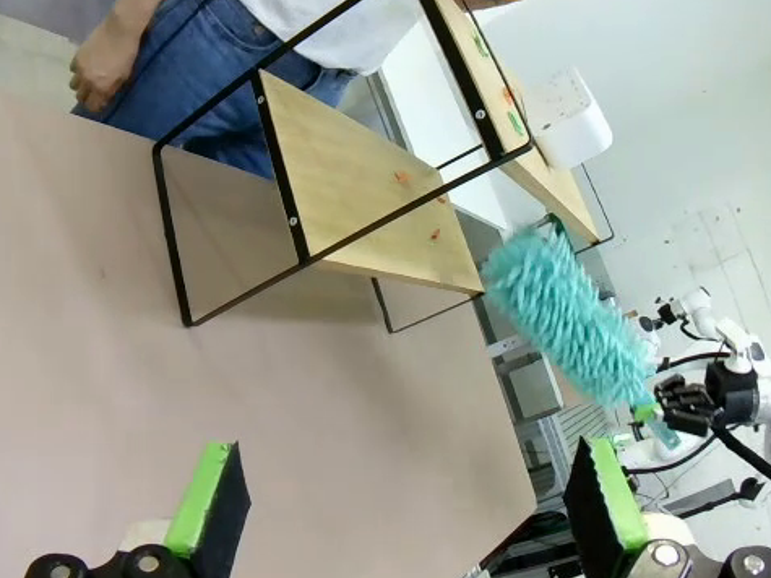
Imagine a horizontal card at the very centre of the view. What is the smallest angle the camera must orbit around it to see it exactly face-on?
64°
